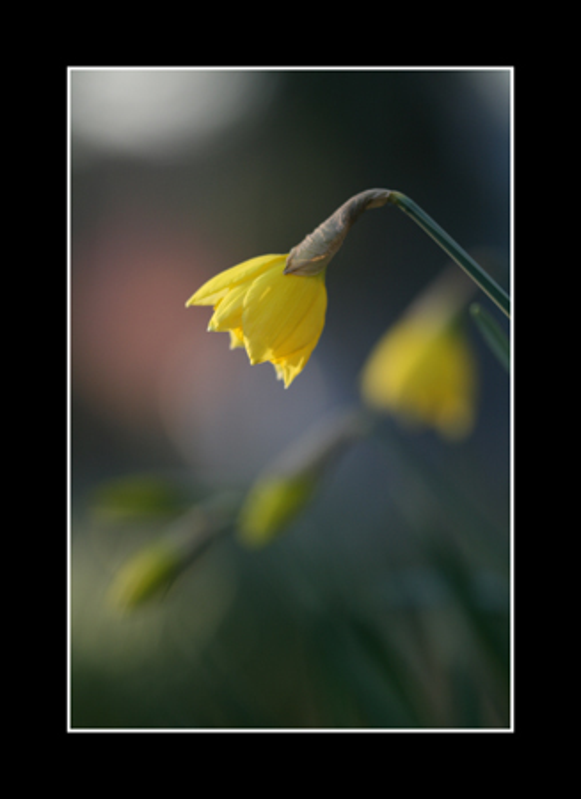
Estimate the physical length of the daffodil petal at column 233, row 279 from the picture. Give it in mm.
33
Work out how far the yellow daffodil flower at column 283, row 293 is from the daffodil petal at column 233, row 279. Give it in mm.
16
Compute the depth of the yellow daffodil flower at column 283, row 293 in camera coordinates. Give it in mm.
245
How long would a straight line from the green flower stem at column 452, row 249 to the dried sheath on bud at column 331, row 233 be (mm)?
39
